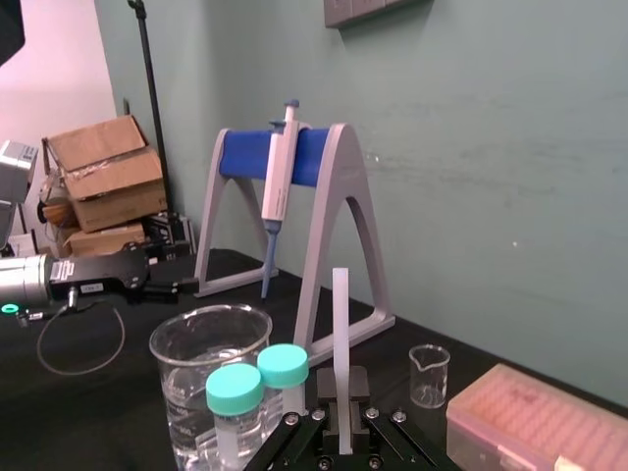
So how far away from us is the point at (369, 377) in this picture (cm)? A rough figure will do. Around 43 cm.
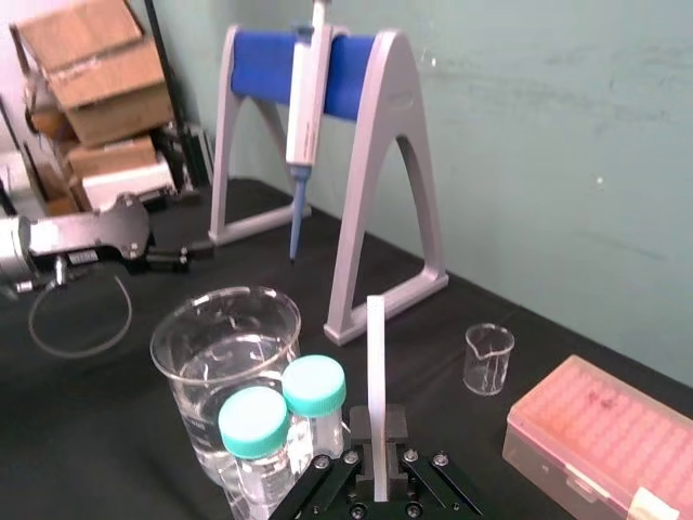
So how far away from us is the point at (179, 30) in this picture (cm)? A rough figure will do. Around 152 cm.
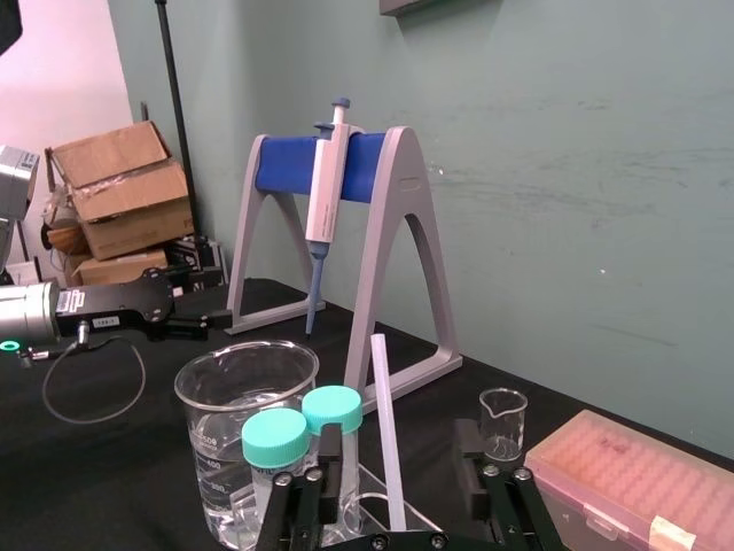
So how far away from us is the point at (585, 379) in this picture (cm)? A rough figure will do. Around 73 cm.
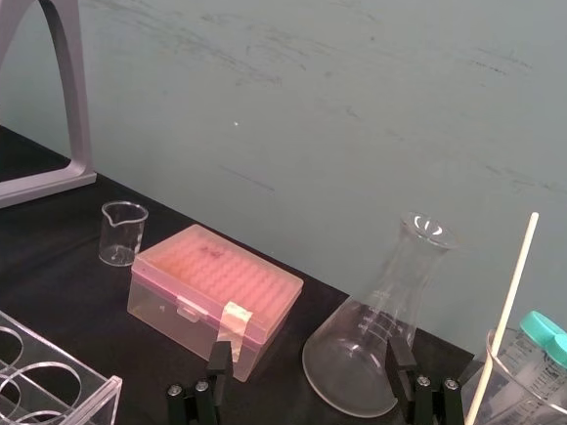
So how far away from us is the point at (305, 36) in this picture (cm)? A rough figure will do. Around 61 cm.
